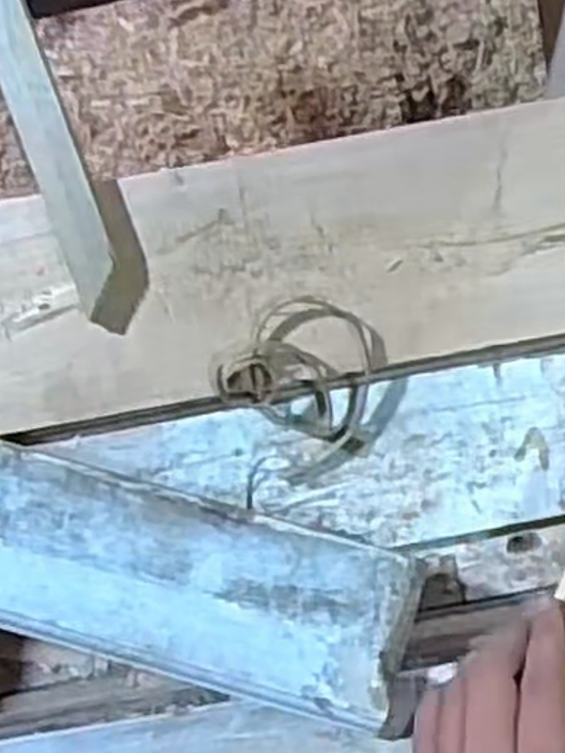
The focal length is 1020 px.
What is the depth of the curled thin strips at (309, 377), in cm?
52.0
